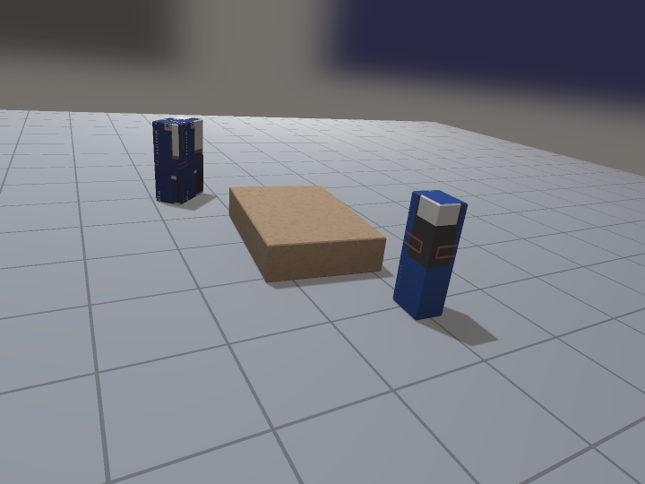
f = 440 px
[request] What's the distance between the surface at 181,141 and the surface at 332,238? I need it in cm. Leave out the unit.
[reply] 17.5
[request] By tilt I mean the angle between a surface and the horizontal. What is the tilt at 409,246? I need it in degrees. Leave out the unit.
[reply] 90
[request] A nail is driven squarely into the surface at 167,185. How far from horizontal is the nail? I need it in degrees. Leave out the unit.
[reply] 0
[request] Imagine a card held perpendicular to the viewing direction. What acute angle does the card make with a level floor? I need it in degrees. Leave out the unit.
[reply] 67
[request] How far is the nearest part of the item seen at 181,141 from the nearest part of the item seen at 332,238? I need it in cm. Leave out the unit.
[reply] 4.8
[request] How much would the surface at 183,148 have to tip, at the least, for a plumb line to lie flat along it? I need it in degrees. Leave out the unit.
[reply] 0
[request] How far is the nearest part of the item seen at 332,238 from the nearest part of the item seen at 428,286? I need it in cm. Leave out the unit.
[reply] 3.6
